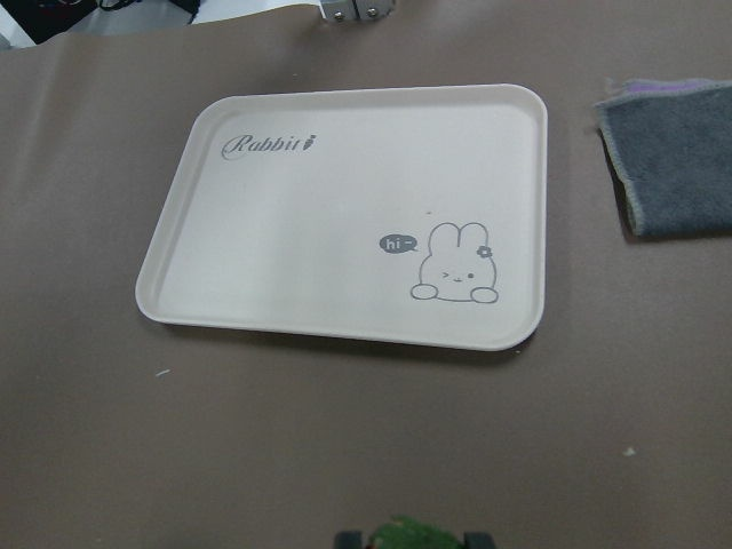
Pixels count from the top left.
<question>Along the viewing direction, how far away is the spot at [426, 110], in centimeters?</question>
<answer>Roughly 44.3 centimeters from the viewpoint.</answer>
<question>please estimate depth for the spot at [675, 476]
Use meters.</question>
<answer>The spot at [675, 476] sits about 0.292 meters away.</answer>
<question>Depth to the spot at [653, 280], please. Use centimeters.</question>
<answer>34.1 centimeters or so.</answer>
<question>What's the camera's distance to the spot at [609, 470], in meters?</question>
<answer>I'd estimate 0.300 meters.</answer>
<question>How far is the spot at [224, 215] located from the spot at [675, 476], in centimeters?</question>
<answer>They're about 36.5 centimeters apart.</answer>
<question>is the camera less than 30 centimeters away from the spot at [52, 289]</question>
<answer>no</answer>
